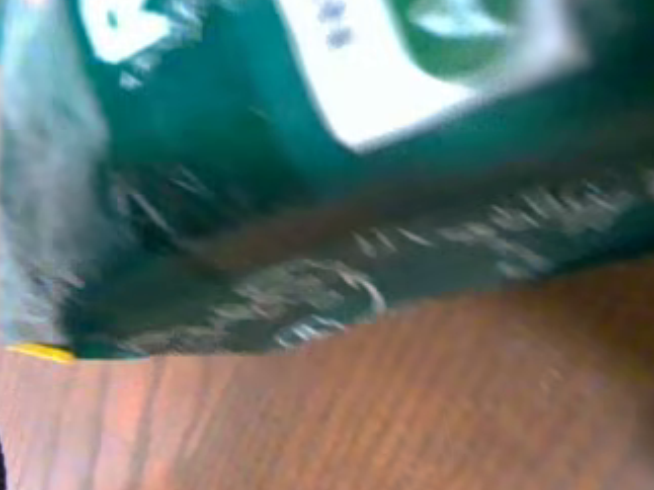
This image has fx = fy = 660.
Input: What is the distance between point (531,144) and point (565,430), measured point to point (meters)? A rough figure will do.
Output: Best guess: 0.09 meters.
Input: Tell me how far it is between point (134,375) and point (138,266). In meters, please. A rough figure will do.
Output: I'd say 0.15 meters.
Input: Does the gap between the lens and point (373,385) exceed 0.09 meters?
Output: yes
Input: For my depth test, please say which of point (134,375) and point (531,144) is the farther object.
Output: The farther one is point (134,375).
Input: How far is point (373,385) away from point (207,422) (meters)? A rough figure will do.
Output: approx 0.06 meters
